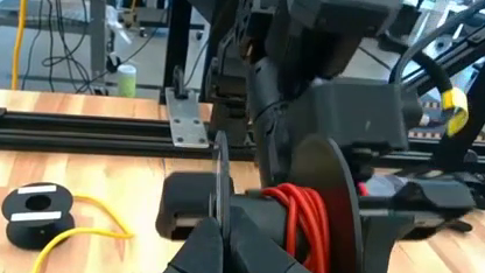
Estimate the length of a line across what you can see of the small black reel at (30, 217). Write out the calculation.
Actual size ~ 5.7 cm
Edge pixels: (8, 223), (69, 209)
Size in pixels = sqrt((69 - 8)**2 + (223 - 209)**2) = 63 px
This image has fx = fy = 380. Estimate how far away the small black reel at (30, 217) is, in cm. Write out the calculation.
Depth = focal length * actual size / size in pixels = 380 * 5.7 / 63 = 34.4 cm
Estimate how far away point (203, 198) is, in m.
0.204
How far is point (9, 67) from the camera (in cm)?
245.4
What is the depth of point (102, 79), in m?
2.132
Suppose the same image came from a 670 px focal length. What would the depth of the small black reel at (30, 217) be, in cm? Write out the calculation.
Depth = focal length * actual size / size in pixels = 670 * 5.7 / 63 = 60.6 cm
